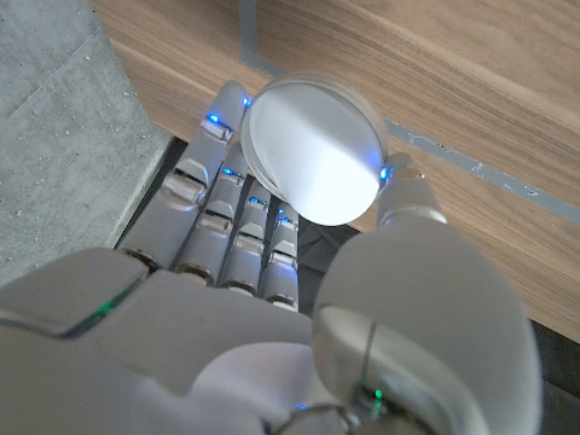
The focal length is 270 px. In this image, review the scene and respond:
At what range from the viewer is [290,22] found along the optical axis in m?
0.269

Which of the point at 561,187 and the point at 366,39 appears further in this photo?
the point at 561,187

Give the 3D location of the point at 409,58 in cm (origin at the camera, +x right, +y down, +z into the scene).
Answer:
(10.7, -13.2, 24.6)

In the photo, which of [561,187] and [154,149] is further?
[154,149]

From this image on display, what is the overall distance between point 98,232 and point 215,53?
0.391 meters

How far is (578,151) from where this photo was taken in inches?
9.67

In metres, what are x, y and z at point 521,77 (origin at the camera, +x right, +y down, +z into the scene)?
(0.185, -0.103, 0.219)

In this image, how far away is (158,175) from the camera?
1.996ft

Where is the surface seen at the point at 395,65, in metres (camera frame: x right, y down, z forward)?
(0.099, -0.132, 0.256)

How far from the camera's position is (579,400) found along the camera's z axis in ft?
1.879

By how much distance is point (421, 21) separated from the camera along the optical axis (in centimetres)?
21.8

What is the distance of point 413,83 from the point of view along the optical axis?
0.263 meters

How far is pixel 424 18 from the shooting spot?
0.216 meters

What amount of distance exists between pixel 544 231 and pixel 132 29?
60.6 centimetres

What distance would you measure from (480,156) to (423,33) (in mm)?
144

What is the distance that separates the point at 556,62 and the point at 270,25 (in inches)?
9.60

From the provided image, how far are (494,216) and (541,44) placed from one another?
0.220 meters

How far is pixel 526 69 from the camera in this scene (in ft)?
0.699

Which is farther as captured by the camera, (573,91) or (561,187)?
(561,187)

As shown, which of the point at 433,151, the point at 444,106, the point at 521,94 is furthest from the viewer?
the point at 433,151

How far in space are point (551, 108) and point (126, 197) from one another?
2.094 feet

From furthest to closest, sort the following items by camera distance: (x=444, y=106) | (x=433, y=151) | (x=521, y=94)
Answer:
(x=433, y=151) → (x=444, y=106) → (x=521, y=94)

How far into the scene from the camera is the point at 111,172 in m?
0.485
